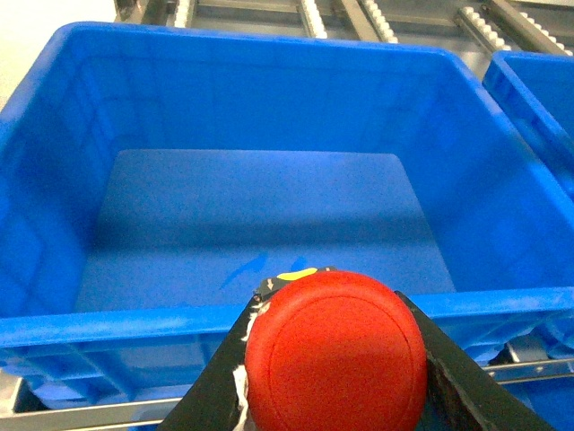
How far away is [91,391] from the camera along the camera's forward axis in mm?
268

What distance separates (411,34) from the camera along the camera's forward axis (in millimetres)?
979

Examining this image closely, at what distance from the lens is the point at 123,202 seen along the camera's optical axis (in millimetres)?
417

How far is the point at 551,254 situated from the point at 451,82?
8.75 inches

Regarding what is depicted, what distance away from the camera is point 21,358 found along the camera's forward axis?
0.193m

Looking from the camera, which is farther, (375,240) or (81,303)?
(375,240)

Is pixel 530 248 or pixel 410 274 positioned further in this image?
pixel 410 274

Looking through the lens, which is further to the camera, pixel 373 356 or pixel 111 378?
pixel 111 378

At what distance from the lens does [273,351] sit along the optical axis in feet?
0.216

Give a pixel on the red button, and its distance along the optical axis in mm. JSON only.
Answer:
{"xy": [334, 356], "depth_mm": 68}

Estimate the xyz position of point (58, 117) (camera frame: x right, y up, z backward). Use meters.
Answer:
(-0.209, 0.097, -0.317)

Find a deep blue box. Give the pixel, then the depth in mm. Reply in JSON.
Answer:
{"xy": [135, 320], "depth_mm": 181}

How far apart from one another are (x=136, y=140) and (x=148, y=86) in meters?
0.080

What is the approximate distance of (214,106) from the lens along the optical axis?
1.410 feet

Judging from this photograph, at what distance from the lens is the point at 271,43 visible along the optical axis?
1.241 ft

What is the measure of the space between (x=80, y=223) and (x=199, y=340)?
23.4cm

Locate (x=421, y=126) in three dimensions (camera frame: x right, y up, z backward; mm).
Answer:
(158, 131, -470)

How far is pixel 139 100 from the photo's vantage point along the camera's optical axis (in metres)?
0.408

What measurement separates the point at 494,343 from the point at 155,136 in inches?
16.54
